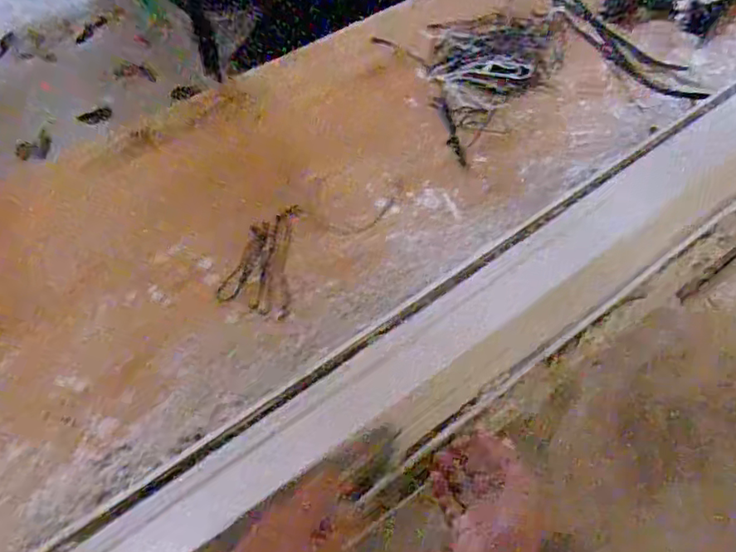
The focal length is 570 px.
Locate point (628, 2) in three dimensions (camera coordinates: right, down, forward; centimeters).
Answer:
(43.2, -45.5, 91.9)

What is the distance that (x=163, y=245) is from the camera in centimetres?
73.3

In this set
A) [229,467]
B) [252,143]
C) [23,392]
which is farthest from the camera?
[252,143]

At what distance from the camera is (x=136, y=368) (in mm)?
659

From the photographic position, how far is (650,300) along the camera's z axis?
664 millimetres

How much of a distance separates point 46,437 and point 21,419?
0.034 m

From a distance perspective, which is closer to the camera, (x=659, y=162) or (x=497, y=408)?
(x=497, y=408)

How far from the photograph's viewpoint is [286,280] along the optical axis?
70.0cm

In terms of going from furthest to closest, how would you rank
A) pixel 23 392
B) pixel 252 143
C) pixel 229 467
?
pixel 252 143 → pixel 23 392 → pixel 229 467

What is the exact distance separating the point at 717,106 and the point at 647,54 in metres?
0.192

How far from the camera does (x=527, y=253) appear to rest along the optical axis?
2.106 feet

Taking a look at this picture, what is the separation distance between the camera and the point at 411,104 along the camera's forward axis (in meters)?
0.837

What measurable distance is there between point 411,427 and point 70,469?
1.140ft

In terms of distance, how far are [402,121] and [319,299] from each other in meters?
0.301

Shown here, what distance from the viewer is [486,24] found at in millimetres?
877

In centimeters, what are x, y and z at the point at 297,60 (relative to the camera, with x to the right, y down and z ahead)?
(-10.4, -32.8, 90.0)

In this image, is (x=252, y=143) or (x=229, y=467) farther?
(x=252, y=143)

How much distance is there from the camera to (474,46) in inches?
33.80

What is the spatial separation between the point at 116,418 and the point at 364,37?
641 millimetres

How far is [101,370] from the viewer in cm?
66.1

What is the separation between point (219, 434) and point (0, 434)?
0.781ft

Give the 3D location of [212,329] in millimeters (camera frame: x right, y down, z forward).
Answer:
(-174, 62, 675)

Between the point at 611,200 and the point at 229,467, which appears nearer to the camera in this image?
the point at 229,467
